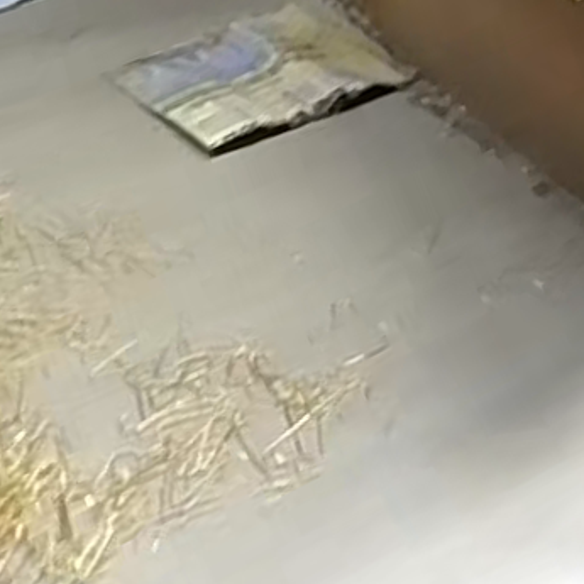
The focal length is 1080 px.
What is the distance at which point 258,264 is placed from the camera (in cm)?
64.4

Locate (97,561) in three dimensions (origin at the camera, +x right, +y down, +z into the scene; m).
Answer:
(-0.084, 0.116, 0.483)

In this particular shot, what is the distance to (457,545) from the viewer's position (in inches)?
19.81

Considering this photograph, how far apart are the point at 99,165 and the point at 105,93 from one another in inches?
3.75

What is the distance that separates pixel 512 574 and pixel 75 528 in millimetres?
194

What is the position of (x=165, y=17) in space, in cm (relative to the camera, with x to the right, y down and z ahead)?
(-10.4, -22.4, 87.4)

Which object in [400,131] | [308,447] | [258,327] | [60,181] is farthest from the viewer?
[400,131]

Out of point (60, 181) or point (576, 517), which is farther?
point (60, 181)

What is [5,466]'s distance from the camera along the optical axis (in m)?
0.516

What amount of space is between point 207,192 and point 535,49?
0.729 ft

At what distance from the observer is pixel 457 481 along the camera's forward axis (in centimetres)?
52.8

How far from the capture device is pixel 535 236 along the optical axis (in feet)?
2.269

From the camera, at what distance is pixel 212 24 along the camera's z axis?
2.813ft

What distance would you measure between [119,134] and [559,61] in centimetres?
29.9

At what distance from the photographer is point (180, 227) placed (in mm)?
664

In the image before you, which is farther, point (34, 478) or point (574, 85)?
point (574, 85)

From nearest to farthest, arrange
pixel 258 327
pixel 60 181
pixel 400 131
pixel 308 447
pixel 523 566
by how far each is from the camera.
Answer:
1. pixel 523 566
2. pixel 308 447
3. pixel 258 327
4. pixel 60 181
5. pixel 400 131

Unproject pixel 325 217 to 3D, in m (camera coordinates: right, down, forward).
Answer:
(0.021, -0.047, 0.682)

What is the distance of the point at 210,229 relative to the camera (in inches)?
26.18

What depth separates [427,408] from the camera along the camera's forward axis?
0.562 meters

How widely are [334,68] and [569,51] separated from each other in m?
0.250

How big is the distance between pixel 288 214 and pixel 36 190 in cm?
16.0

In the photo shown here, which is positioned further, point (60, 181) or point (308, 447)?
point (60, 181)
